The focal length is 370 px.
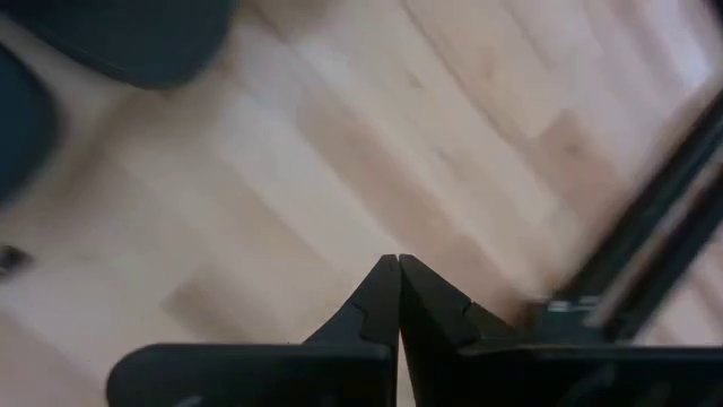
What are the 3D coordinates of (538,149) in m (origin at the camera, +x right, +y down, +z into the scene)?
(0.139, -0.044, 0.290)

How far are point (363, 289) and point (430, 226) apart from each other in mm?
193

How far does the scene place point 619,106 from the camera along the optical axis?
312 millimetres

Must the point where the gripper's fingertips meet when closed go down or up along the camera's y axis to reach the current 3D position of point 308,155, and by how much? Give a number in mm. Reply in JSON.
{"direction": "up", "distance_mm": 51}

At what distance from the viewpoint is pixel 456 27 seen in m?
0.262

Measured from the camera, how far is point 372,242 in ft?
0.835

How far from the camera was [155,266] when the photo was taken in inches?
8.48

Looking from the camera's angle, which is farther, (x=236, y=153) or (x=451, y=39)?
(x=451, y=39)

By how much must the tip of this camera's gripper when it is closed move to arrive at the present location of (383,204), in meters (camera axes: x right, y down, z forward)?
(0.004, -0.020, 0.146)

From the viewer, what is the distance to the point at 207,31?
0.699 ft

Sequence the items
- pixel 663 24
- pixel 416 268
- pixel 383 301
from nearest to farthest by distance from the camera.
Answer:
1. pixel 383 301
2. pixel 416 268
3. pixel 663 24

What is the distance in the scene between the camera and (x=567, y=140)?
29.8 cm

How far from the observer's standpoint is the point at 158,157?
21.2 cm

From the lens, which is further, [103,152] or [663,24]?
[663,24]

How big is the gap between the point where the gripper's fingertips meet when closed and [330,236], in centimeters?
14.0

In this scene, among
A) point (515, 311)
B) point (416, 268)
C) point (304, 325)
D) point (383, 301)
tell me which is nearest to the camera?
point (383, 301)

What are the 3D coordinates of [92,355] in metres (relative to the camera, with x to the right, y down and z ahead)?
(-0.156, 0.086, 0.209)

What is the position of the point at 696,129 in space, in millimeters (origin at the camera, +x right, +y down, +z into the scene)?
(308, -71, 336)

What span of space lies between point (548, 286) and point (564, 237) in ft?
0.139

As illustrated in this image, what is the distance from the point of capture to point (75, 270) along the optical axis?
204 mm

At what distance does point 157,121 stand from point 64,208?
0.069 m

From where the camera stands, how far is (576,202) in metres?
0.305

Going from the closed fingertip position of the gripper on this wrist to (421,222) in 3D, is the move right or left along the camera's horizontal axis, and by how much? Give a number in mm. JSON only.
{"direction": "right", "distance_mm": 32}

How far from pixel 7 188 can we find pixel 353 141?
0.628 ft

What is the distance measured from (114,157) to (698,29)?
0.482 m

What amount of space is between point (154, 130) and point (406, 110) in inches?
6.24

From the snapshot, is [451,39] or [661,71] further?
[661,71]
